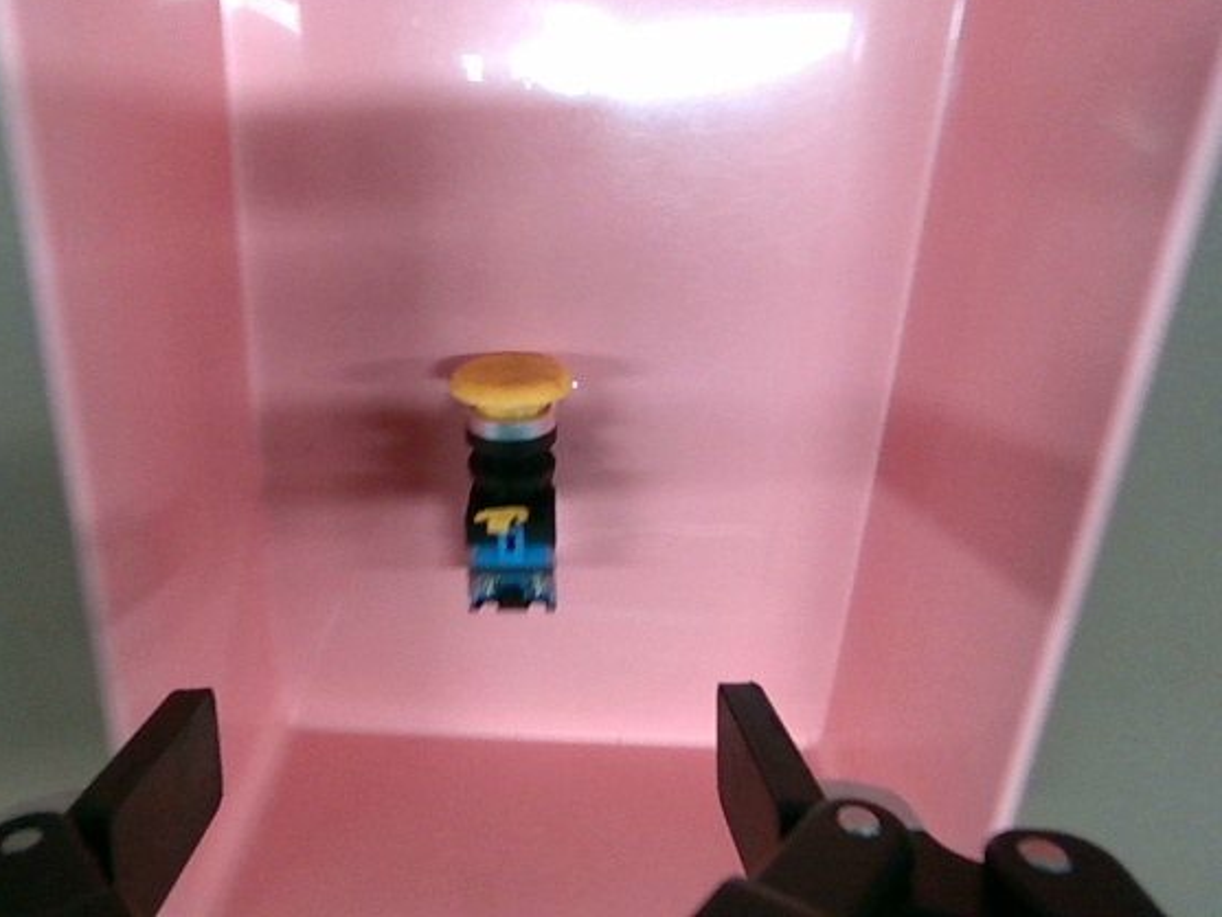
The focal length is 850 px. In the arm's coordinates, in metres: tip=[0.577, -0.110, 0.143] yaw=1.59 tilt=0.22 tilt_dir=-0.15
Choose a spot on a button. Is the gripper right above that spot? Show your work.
Button: pixel (510, 490)
Going straight down, the gripper lands at: (499, 469)
Error right in the picture ≈ 0.003 m
Error up in the picture ≈ -0.007 m
Picture right, in the arm's axes = (cos(yaw), sin(yaw)) = (cos(1.59), sin(1.59)) = (-0.019, 1.000)
Picture up, in the arm's axes = (-sin(yaw), cos(yaw)) = (-1.000, -0.019)
Move = error right * picture right + error up * picture up = 0.003 * (-0.019, 1.000) + (-0.007) * (-1.000, -0.019) = (0.007, 0.003) m
Target = tip + move = (0.577, -0.110) + (0.007, 0.003) = (0.584, -0.107) m
Distance to move = sqrt(0.007^2 + 0.003^2) = 0.008 m
Lined up (within 0.02 m)? 0.008 < 0.02, so yes
